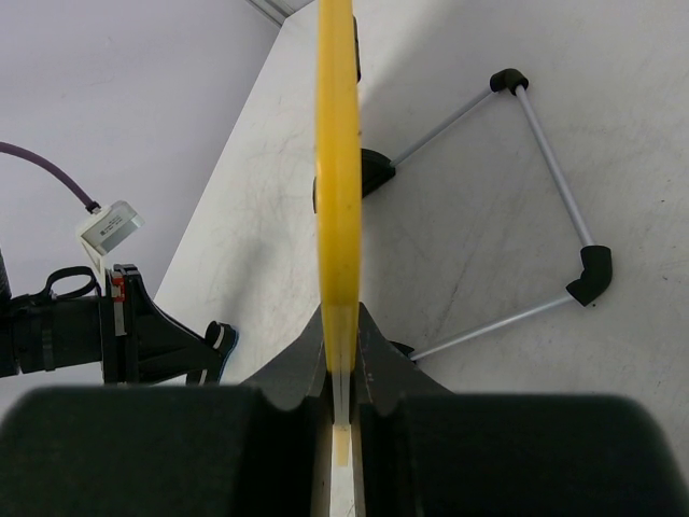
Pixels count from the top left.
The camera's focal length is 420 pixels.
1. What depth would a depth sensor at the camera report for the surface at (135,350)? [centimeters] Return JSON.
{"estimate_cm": 33.7}
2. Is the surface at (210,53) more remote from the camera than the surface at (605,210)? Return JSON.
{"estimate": true}
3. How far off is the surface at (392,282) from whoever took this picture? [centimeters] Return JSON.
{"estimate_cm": 27.3}
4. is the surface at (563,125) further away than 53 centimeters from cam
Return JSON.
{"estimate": false}
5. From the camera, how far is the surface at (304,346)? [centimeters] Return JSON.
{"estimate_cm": 10.2}
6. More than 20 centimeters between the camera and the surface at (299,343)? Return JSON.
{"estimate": false}
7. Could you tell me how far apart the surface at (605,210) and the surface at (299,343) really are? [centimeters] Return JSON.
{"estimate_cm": 15.8}
